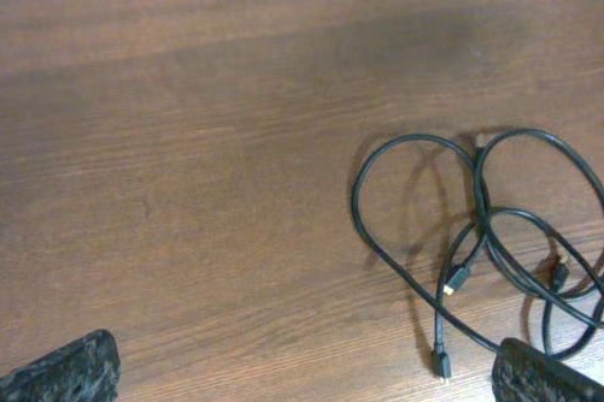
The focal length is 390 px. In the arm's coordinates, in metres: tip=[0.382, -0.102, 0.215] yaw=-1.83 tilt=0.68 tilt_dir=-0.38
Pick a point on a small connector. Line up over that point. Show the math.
Small connector: pixel (459, 275)
Where the gripper would land: (285, 319)
Error right in the image ≈ 0.146 m
Error up in the image ≈ 0.037 m
Image right, in the arm's axes = (cos(yaw), sin(yaw)) = (cos(-1.83), sin(-1.83)) = (-0.256, -0.967)
Image up, in the arm's axes = (-sin(yaw), cos(yaw)) = (0.967, -0.256)
Move = error right * image right + error up * image up = 0.146 * (-0.256, -0.967) + 0.037 * (0.967, -0.256) = (-0.002, -0.151) m
New position = tip + move = (0.382, -0.102) + (-0.002, -0.151) = (0.380, -0.253) m
Distance to move = sqrt((-0.002)^2 + (-0.151)^2) = 0.151 m
Lined up to begin with (within 0.02 m)? 0.151 >= 0.02, so no
